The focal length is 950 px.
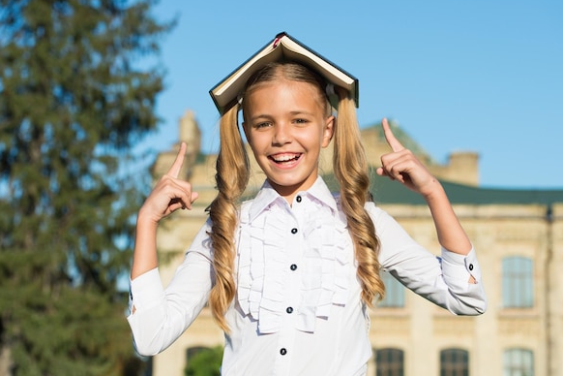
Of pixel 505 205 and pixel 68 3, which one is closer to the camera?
pixel 68 3

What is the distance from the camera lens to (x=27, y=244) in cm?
2213

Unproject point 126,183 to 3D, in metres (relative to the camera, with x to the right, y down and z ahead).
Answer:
(-3.61, -0.10, 22.15)

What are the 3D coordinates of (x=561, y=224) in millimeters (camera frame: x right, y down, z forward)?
(9338, 1210, 31728)

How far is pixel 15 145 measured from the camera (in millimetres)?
22734

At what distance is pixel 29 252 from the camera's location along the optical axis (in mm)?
21055

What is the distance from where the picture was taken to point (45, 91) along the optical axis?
22679 millimetres

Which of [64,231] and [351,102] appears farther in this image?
[64,231]

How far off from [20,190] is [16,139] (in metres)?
1.31

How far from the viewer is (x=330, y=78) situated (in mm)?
3137

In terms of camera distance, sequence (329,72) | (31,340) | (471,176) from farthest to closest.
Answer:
(471,176) → (31,340) → (329,72)

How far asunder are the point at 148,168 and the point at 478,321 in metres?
14.3

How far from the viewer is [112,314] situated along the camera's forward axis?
71.9ft

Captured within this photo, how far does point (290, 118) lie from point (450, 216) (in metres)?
0.60

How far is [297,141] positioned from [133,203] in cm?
1912

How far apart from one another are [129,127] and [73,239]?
3369mm

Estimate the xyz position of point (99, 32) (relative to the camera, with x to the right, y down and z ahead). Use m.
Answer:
(-4.46, -3.80, 23.29)

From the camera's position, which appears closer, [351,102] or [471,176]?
[351,102]

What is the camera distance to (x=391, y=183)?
119 ft

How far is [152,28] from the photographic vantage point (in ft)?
77.3

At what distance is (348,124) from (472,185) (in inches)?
1338

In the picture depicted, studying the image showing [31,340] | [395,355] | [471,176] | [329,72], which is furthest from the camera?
[471,176]

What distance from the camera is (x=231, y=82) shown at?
124 inches
